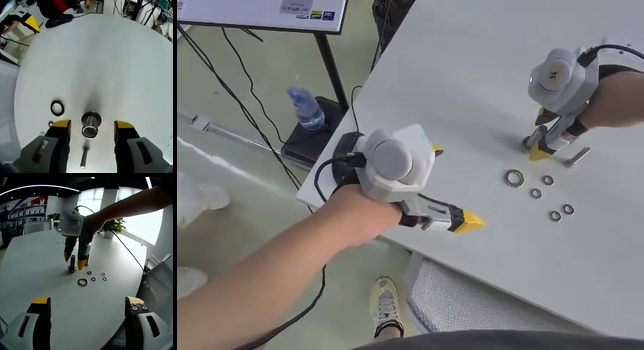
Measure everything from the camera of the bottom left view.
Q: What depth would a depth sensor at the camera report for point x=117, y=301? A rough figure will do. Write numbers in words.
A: Twenty-two centimetres.
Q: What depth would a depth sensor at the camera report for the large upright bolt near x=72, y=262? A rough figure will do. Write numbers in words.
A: Twenty-eight centimetres.
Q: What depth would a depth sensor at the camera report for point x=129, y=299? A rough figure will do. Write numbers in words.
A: Nine centimetres.
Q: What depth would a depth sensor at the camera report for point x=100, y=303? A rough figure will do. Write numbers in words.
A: Twenty centimetres.
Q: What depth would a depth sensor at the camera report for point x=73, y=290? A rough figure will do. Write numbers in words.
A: Twenty-three centimetres.
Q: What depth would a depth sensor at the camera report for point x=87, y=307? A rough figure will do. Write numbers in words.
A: Nineteen centimetres.
